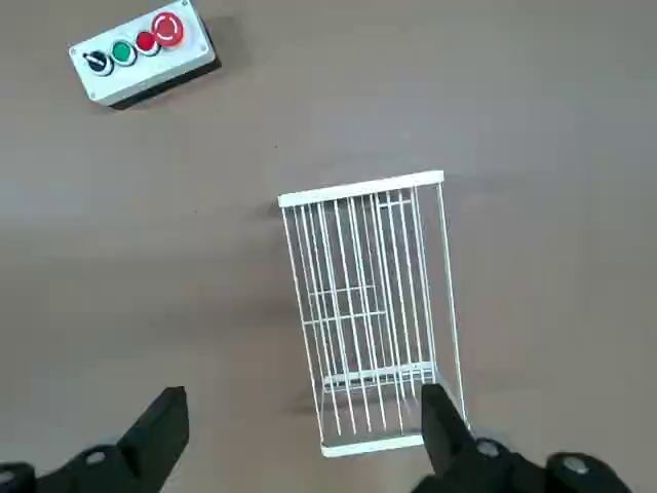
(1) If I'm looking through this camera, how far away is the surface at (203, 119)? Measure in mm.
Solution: The depth is 577 mm.
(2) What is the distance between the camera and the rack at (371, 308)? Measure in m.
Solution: Estimated at 0.622 m.
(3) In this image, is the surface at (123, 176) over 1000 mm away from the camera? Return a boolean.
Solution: false
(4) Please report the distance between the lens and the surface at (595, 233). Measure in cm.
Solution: Roughly 59.9 cm from the viewpoint.
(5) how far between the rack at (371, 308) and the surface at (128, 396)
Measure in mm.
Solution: About 420 mm apart.
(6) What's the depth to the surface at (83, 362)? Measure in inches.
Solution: Close to 25.0 in.
